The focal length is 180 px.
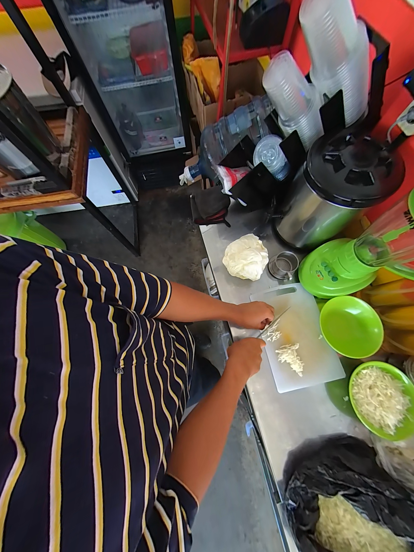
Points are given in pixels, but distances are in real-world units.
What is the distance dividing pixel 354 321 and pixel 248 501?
1266 millimetres

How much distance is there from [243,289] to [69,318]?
1.642 ft

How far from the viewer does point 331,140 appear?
435 mm

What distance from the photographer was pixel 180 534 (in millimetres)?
232

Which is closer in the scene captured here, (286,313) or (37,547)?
(37,547)

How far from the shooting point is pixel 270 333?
563 millimetres

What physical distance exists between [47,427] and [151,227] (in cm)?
162.8

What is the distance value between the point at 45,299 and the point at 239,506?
156.9 centimetres

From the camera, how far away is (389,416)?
441 millimetres

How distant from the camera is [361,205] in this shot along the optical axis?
0.407 m

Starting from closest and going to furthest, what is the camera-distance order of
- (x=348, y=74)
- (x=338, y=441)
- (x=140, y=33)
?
(x=348, y=74) → (x=338, y=441) → (x=140, y=33)

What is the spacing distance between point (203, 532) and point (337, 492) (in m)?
1.156

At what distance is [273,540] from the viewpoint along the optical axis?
0.975 metres

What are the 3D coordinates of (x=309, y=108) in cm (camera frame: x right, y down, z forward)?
(23.6, -38.4, 40.6)

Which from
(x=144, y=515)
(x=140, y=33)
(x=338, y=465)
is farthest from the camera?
(x=140, y=33)

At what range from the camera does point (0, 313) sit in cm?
16.3

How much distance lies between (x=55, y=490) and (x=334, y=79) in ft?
2.388

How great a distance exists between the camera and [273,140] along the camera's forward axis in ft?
1.674

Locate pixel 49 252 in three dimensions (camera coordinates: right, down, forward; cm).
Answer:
(-20.4, -3.0, 22.8)

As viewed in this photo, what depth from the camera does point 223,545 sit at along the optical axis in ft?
3.159

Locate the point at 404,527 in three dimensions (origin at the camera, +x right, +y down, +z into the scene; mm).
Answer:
(397, 505, 355)

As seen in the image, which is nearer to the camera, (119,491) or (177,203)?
(119,491)
